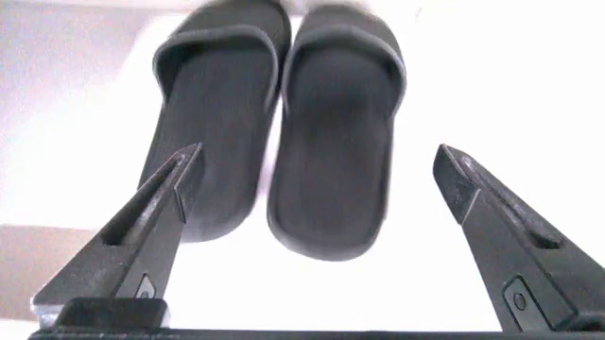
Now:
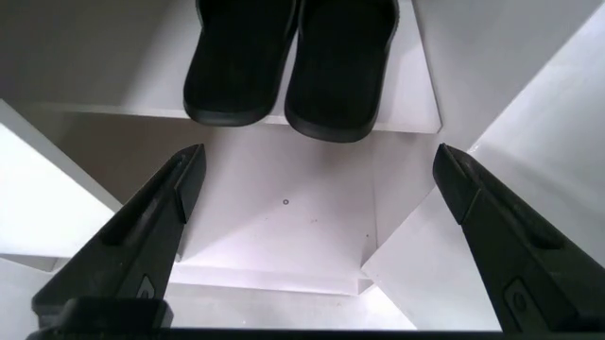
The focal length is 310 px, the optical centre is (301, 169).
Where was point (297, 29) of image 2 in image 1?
[282, 94]
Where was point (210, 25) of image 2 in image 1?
[172, 95]
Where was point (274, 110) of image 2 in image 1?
[254, 209]
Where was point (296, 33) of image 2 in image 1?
[281, 98]
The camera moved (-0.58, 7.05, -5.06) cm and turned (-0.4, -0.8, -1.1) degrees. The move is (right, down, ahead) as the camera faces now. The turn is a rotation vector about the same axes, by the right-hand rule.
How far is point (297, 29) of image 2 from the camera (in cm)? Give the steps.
Match in image 1: (282, 94)
Lens distortion: small
With the camera's turn undone = (282, 94) rotated by (0.4, 0.8, 1.1) degrees = (288, 91)
Parallax in y = 91 - 29 = 62 px
Pixels from centre = 91 - 169 = -78 px
Depth = (focal length * move down - pixels from centre * move ahead) / parallax = (310 * 7.05 - (-78) * (-5.06)) / 62 = (2185.5 - 394.68) / 62 = 1790.82 / 62 = 28.9 cm
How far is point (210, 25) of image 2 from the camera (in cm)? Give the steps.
Match in image 1: (172, 95)
Lens distortion: small
With the camera's turn undone = (172, 95) rotated by (0.4, 0.8, 1.1) degrees = (178, 91)
Parallax in y = 91 - 25 = 66 px
Pixels from centre = 91 - 169 = -78 px
Depth = (focal length * move down - pixels from centre * move ahead) / parallax = (310 * 7.05 - (-78) * (-5.06)) / 66 = (2185.5 - 394.68) / 66 = 1790.82 / 66 = 27.1 cm
